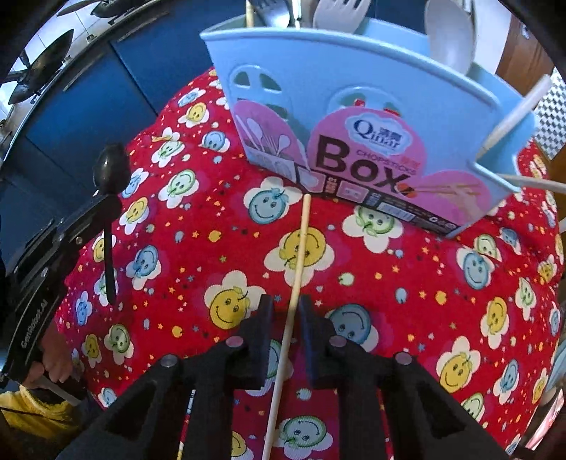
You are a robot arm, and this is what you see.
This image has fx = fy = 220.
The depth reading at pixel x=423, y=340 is 10 centimetres.
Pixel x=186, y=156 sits 18 centimetres from the camera.
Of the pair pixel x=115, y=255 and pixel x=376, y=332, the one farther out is pixel x=115, y=255.
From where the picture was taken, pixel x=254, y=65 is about 8 centimetres away.
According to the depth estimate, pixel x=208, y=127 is 20 centimetres from the camera.
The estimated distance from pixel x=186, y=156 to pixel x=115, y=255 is 12 centimetres.
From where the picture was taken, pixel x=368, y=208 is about 14 centimetres away.
